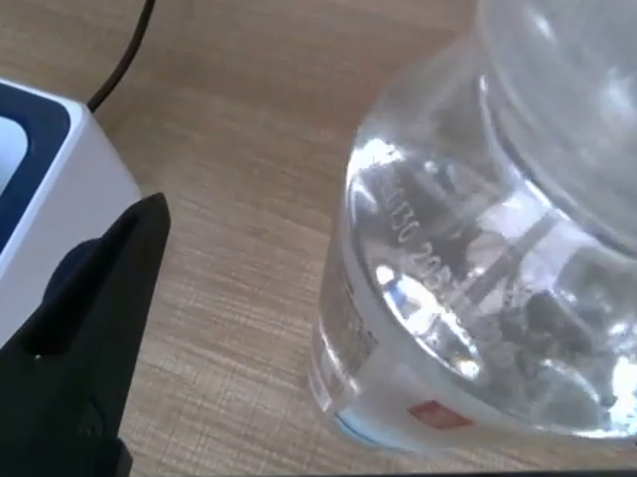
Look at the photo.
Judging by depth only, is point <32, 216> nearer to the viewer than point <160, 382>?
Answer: Yes.
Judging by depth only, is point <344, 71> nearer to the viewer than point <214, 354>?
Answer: No.
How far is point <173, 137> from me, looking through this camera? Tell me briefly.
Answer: The scene depth at point <173, 137> is 24.1cm.
